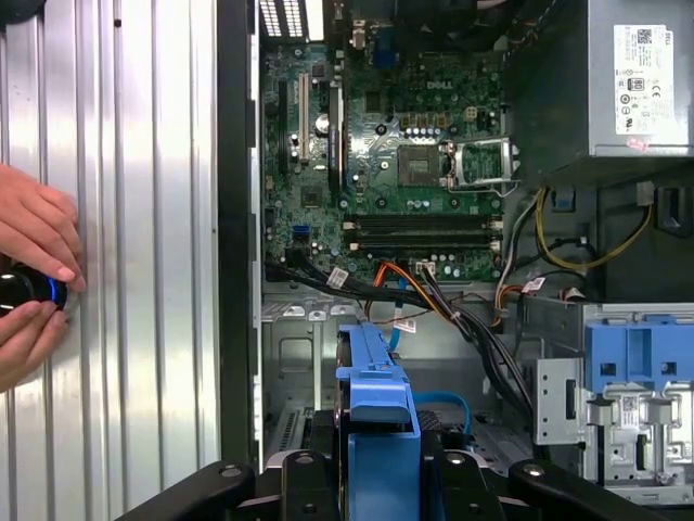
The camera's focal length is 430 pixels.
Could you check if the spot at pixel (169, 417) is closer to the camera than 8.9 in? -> Nope
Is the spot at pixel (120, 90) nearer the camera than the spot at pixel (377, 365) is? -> Nope
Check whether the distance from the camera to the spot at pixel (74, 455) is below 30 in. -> Yep
